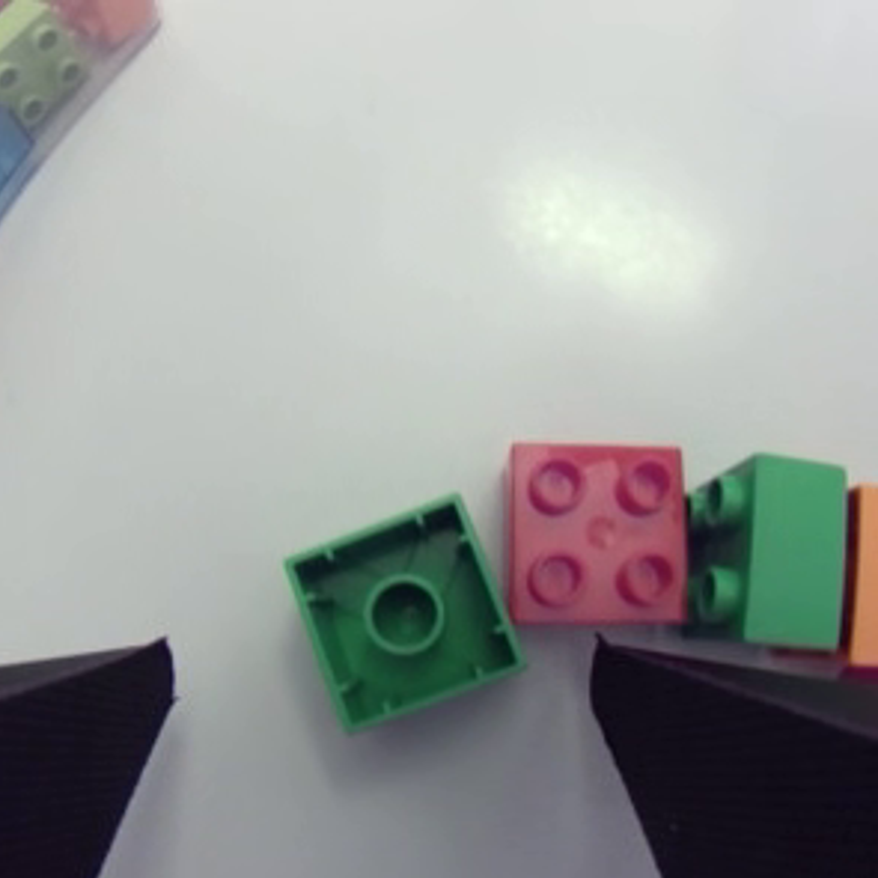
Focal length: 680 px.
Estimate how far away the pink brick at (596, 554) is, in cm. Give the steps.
True span ≈ 3.0 cm
Edges: (596, 444), (596, 623)
Span in pixels = 623 - 444 = 179 px
Distance = focal length * true span / span in pixels = 680 * 3.0 / 179 = 11.4 cm
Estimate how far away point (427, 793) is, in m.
0.123
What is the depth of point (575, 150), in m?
0.147
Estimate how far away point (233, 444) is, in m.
0.141
